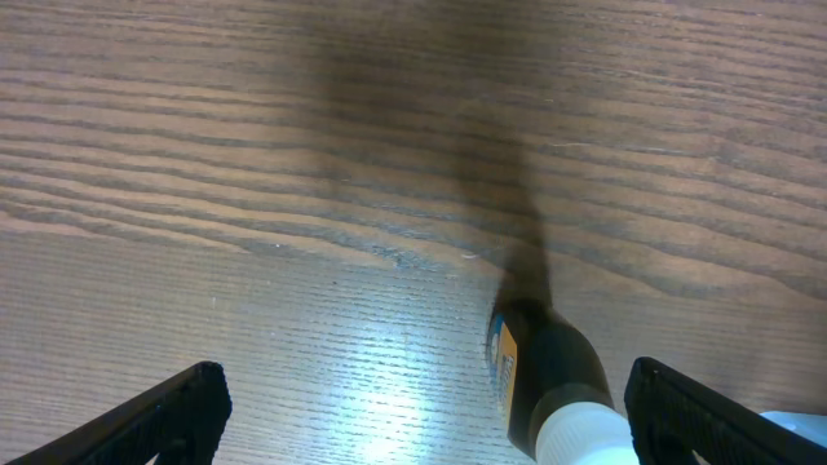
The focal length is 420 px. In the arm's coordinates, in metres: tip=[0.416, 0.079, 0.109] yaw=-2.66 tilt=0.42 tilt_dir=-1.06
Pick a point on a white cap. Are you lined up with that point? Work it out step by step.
White cap: pixel (584, 438)
Spot straight below the gripper: (418, 290)
Offset right in the image ≈ 0.044 m
Offset up in the image ≈ -0.020 m
Image right, in the arm's axes = (cos(yaw), sin(yaw)) = (cos(-2.66), sin(-2.66)) = (-0.886, -0.463)
Image up, in the arm's axes = (-sin(yaw), cos(yaw)) = (0.463, -0.886)
Move = offset right * image right + offset up * image up = 0.044 * (-0.886, -0.463) + (-0.020) * (0.463, -0.886) = (-0.048, -0.003) m
Target = tip + move = (0.416, 0.079) + (-0.048, -0.003) = (0.368, 0.076) m
Length of the move = sqrt((-0.048)^2 + (-0.003)^2) = 0.048 m
Lined up (within 0.02 m)? 0.048 >= 0.02, so no
